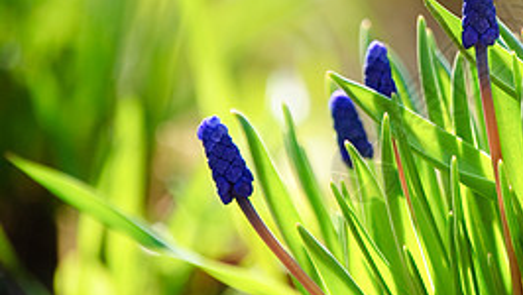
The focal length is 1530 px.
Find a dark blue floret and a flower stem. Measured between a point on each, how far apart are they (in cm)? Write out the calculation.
Dark blue floret: at (225, 160), depth ~ 49.4 cm
Flower stem: at (498, 185), depth ~ 47.5 cm
Gap across the image ~ 8.8 cm
Depth gap = 49.4 - 47.5 = 1.9 cm
Straight-line distance = sqrt(gap across the image**2 + depth gap**2) = sqrt(8.8**2 + 1.9**2) = 9.0 cm
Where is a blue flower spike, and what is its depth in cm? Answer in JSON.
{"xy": [486, 38], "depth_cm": 46.9}
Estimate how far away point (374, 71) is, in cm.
51.9
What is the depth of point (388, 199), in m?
0.517
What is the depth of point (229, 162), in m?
0.494
